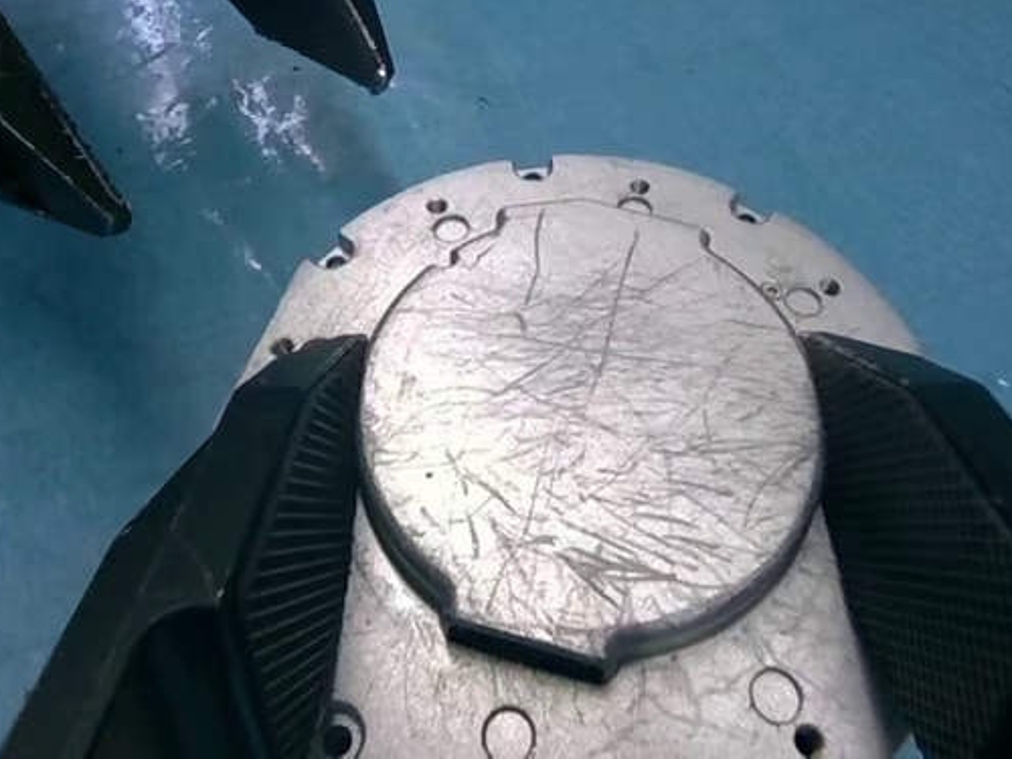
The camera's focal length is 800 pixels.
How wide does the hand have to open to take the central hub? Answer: ~5.6cm
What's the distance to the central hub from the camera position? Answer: ~9.3cm
